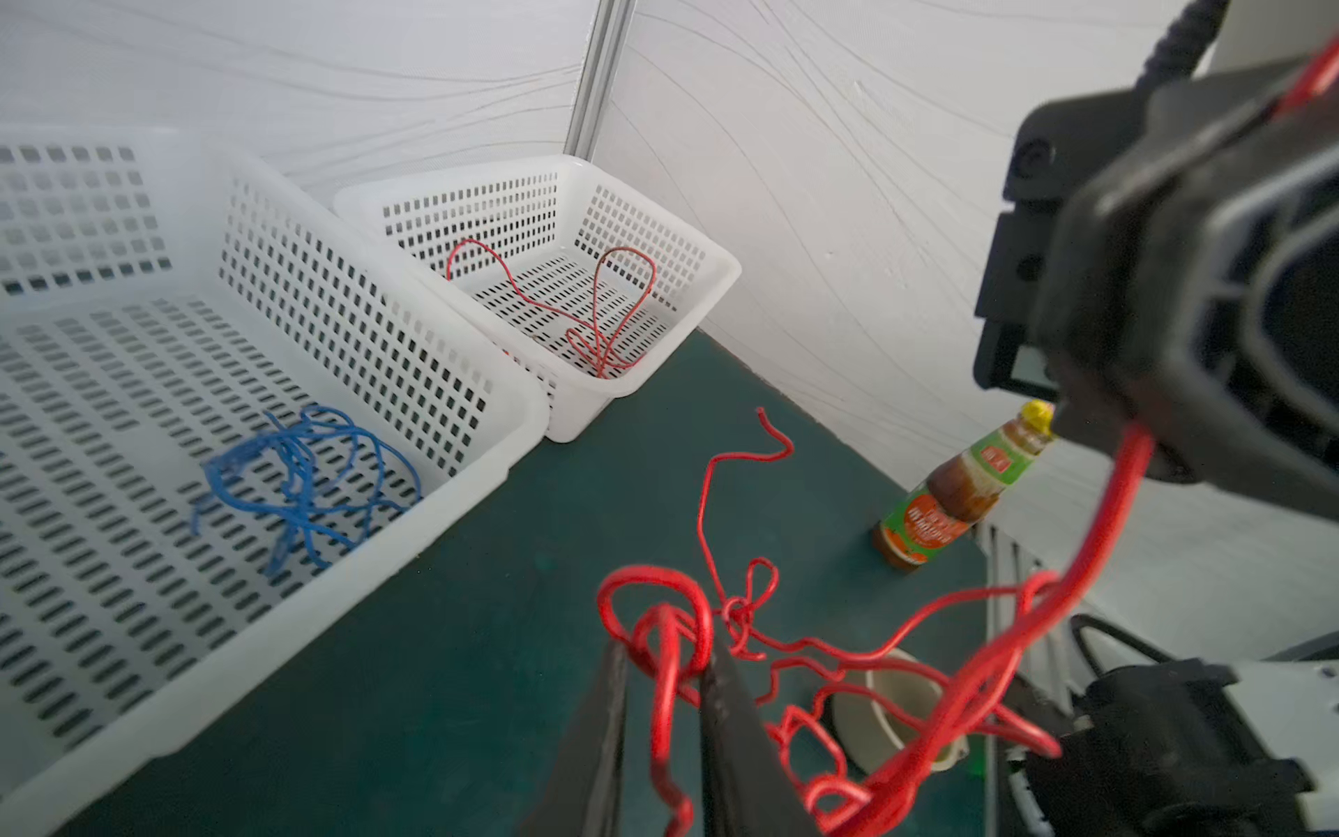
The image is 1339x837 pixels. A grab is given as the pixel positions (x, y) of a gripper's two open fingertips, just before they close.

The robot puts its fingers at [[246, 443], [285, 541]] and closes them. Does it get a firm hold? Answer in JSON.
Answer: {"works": false, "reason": "slips"}

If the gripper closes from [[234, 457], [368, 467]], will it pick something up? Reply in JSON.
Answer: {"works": false, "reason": "slips"}

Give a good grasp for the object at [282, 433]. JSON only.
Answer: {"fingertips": [[188, 472], [333, 483]]}

